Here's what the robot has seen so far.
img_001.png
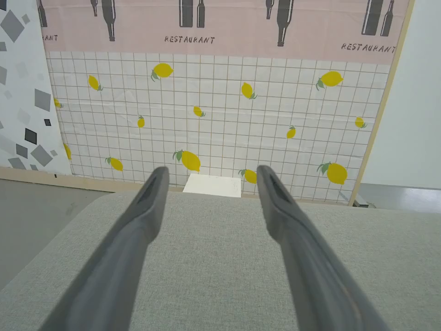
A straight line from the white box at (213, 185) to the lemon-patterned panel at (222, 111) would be 29.4 centimeters long.
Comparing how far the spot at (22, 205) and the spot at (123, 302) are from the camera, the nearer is the spot at (123, 302).
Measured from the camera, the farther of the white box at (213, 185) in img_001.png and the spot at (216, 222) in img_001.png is the white box at (213, 185) in img_001.png.
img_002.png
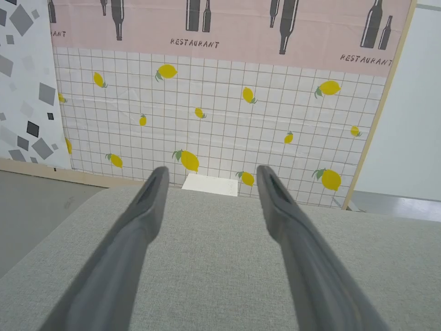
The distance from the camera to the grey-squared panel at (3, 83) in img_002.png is 88.6 centimeters.
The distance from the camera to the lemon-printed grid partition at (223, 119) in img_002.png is 89.0 centimeters.
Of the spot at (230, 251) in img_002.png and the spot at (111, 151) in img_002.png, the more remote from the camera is the spot at (111, 151) in img_002.png.
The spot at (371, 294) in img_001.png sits 25.9 centimeters from the camera.
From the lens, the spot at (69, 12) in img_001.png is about 72.6 centimeters away.
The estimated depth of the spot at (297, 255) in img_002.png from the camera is 7.1 centimeters.
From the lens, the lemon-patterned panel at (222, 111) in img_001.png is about 85.4 centimeters away.
